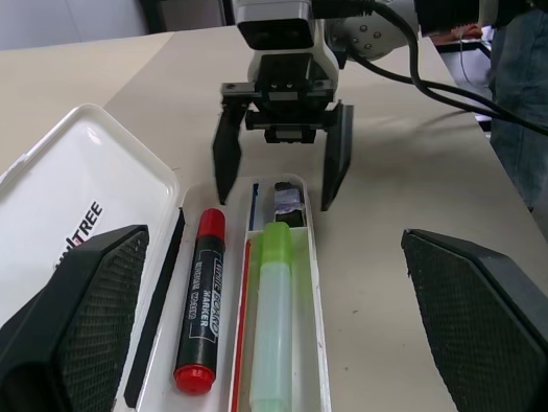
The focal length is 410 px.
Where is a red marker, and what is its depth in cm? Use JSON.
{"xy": [199, 298], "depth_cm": 21.3}
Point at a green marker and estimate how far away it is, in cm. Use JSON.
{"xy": [272, 325], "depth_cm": 19.4}
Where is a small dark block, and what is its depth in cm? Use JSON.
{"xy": [286, 203], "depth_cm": 27.4}
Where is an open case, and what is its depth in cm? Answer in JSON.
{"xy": [10, 262], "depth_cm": 17.4}
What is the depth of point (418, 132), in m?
0.340
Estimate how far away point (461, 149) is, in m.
0.313
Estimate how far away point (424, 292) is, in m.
0.093
